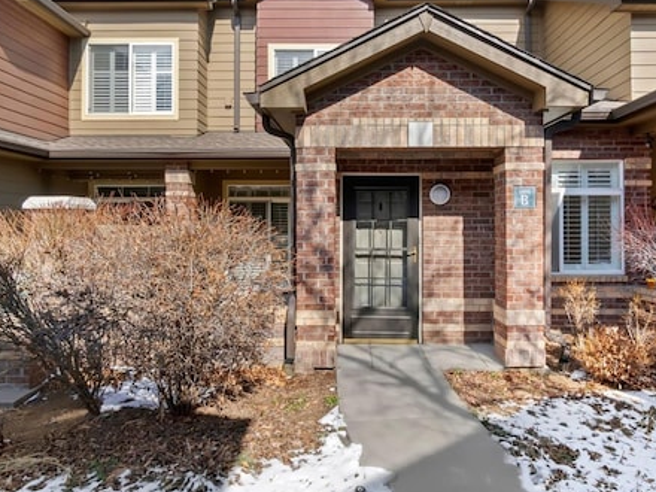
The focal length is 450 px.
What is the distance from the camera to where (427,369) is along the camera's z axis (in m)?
5.64

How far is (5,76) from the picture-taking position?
840 centimetres

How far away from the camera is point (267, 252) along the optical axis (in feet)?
15.4

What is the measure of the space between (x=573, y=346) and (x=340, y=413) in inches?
138

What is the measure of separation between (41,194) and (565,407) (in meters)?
9.50

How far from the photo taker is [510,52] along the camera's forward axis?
196 inches

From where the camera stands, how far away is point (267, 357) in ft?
19.0

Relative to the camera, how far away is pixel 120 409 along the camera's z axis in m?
4.62

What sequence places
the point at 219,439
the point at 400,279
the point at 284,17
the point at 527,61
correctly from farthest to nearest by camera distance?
the point at 284,17 → the point at 400,279 → the point at 527,61 → the point at 219,439

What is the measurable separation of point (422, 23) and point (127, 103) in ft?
23.6

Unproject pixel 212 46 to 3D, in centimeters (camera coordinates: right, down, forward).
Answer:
(-254, -442, 998)

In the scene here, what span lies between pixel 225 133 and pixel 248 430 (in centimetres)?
715

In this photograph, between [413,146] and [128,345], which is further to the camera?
[413,146]

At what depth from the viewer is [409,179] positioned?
6638 millimetres

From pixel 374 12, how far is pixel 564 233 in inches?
244

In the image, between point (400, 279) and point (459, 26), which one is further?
point (400, 279)

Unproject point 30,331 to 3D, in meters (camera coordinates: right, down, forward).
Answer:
(-2.58, 0.74, 4.13)

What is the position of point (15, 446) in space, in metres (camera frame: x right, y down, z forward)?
(-2.59, 1.66, 3.99)

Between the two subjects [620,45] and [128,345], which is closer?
[128,345]

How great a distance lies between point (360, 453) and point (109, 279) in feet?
8.51

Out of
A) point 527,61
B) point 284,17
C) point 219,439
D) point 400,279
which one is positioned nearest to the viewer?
point 219,439

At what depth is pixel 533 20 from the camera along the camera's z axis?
9.60 m

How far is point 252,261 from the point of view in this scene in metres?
4.54
